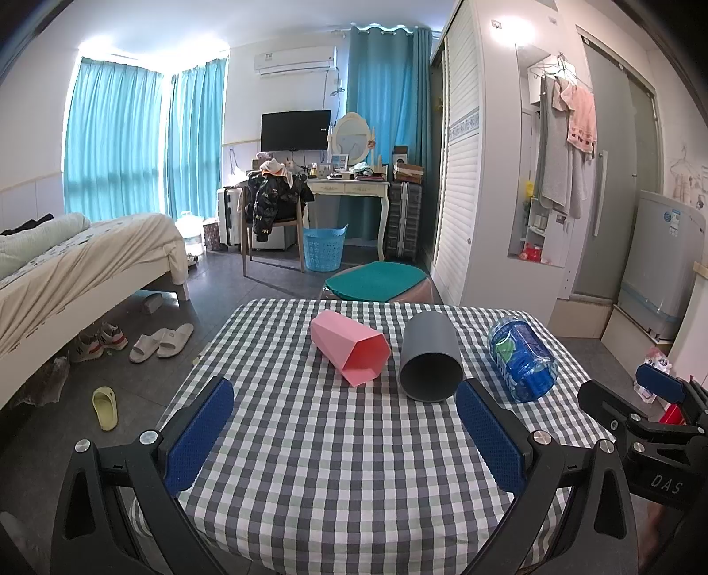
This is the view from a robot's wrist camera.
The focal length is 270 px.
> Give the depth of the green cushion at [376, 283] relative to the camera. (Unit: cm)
about 70.9 centimetres
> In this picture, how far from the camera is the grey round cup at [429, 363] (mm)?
about 327 millimetres
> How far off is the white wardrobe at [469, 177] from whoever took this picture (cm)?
about 119.5 centimetres
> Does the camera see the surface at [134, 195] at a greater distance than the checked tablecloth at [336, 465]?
yes
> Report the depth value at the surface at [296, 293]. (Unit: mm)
about 1764 millimetres
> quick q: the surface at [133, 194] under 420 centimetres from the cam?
yes
